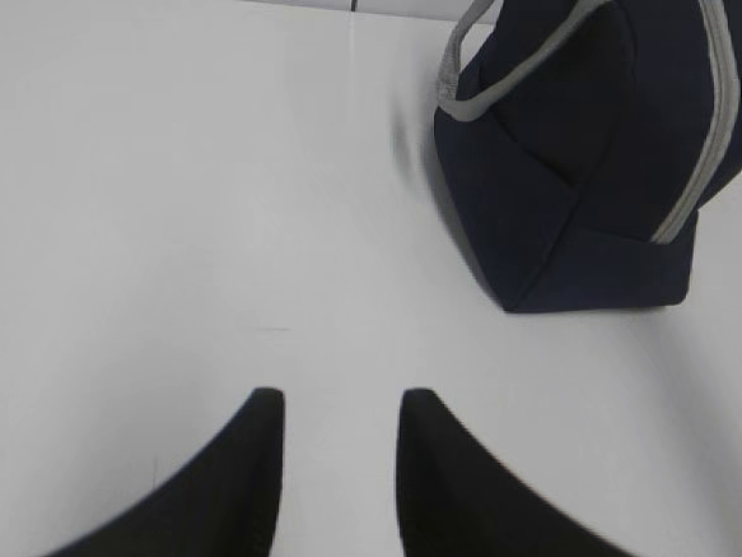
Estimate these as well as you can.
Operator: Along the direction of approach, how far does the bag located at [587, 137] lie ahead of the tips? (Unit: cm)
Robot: ~25.4 centimetres
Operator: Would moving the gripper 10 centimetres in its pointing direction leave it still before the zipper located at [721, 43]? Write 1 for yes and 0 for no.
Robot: 1
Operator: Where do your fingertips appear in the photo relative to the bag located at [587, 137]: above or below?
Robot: Below
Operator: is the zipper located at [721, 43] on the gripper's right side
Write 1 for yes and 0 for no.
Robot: 1
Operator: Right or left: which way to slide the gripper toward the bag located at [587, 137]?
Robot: Right
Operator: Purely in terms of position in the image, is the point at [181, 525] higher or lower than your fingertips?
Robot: Lower
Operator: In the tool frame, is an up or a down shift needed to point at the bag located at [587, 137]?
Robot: Up
